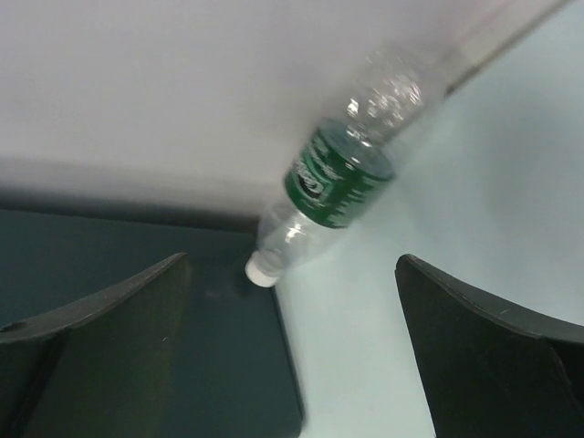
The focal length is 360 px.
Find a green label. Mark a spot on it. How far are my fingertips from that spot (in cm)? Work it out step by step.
Where the fingertips would meet: pixel (293, 262), depth ≈ 14.9 cm
Green label: pixel (329, 189), depth ≈ 24.0 cm
Ahead = object depth − fingertip depth = 24.0 − 14.9 = 9.1 cm
Right of the fingertips ≈ 2.4 cm
Down from the fingertips ≈ -3.9 cm
Total distance = √(ahead² + right² + down²) = √(9.1² + 2.4² + (-3.9)²) = 10.2 cm
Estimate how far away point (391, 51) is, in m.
0.227
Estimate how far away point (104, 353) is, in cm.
8.4
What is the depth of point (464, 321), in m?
0.091
